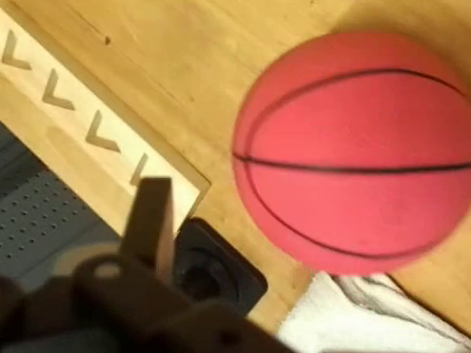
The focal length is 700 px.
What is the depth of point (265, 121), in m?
0.311
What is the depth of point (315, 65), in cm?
30.9
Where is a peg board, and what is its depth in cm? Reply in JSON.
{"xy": [63, 90], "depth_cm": 51.7}
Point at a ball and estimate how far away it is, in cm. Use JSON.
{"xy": [360, 131], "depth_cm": 29.1}
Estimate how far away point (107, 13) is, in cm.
47.3
